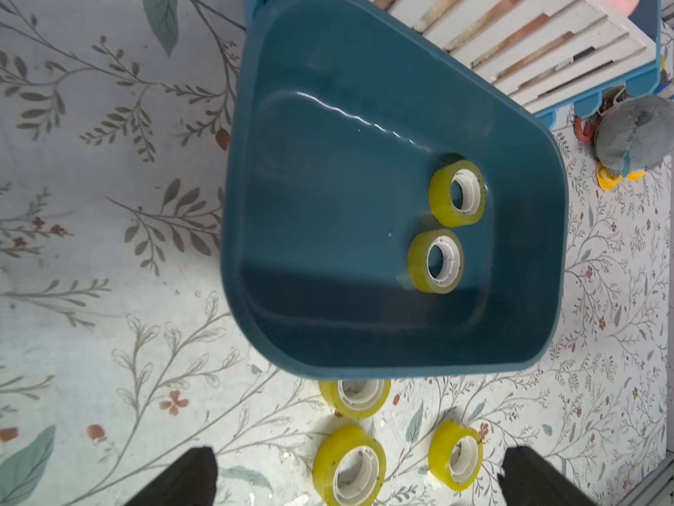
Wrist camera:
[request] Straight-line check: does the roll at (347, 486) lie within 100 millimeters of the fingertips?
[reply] no
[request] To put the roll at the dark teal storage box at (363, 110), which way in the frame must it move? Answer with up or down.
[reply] up
